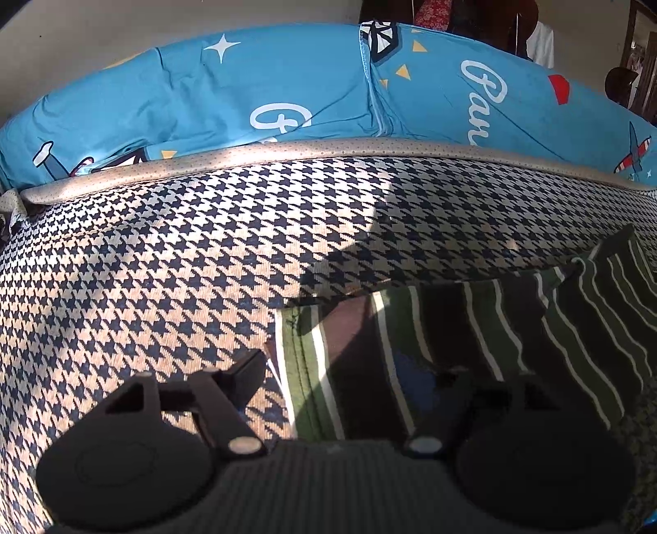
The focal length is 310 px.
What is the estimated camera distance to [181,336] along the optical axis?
8.28 inches

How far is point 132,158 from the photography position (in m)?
0.322

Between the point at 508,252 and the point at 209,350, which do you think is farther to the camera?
the point at 508,252

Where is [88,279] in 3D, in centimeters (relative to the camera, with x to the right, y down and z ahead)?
(-24.9, -0.3, 23.5)

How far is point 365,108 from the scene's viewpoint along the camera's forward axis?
0.343 metres

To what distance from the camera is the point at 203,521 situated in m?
0.038

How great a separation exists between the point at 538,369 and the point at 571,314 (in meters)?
0.075

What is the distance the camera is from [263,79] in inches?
12.21

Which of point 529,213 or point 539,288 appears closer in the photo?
point 539,288

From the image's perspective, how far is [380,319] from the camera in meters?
0.210

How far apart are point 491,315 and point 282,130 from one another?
0.318 metres

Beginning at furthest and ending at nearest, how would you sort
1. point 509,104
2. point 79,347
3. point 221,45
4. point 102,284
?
1. point 509,104
2. point 221,45
3. point 102,284
4. point 79,347

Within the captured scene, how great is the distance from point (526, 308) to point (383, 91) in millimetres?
301

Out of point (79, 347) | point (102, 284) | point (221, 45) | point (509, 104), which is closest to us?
point (79, 347)

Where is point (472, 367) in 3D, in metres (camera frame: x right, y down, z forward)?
(0.097, 0.060, 0.196)

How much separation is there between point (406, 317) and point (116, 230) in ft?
0.996

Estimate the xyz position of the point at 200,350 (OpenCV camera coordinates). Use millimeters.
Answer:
(-99, 50, 206)

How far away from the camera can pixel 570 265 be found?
22.8 cm

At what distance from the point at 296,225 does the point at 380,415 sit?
18.2cm

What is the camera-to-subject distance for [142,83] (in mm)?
279

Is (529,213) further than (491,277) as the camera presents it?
Yes

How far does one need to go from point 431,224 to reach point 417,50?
0.247 metres

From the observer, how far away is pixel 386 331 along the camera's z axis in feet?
0.678
